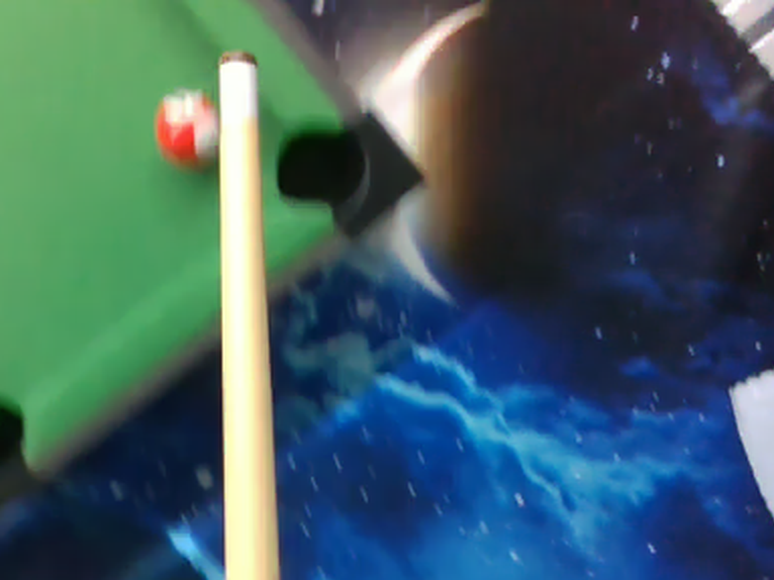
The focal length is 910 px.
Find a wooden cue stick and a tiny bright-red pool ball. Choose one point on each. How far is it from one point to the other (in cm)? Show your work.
Wooden cue stick: at (251, 542), depth ≈ 16.5 cm
Tiny bright-red pool ball: at (188, 114), depth ≈ 33.5 cm
Offset in the image plane ≈ 12.5 cm
Depth offset = 33.5 − 16.5 = 17.0 cm
Straight-line distance = √(offset in the image plane² + depth offset²) = √(12.5² + 17.0²) = 21.1 cm
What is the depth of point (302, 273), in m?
0.354
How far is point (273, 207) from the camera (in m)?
0.360
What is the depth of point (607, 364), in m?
0.438
